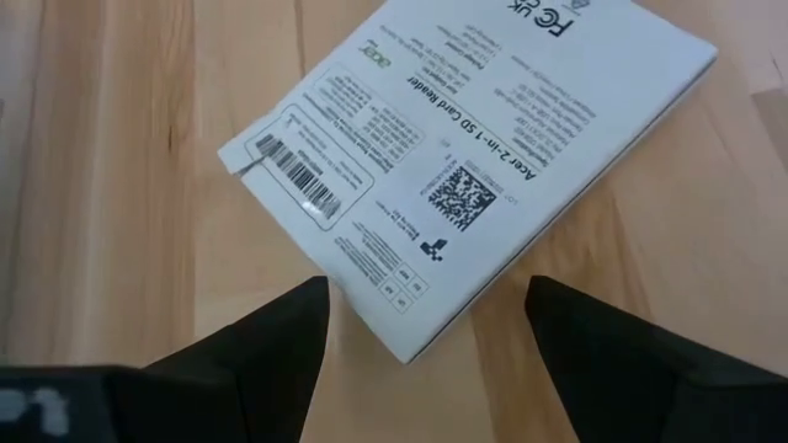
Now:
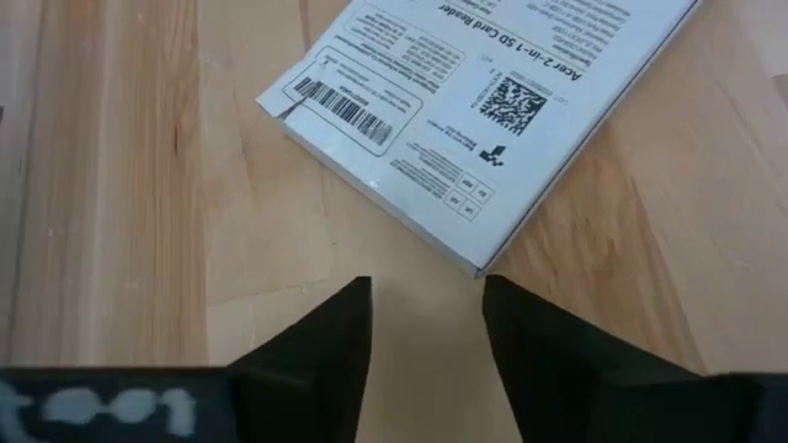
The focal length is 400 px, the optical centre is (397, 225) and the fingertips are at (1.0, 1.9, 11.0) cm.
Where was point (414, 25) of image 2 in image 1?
[380, 94]
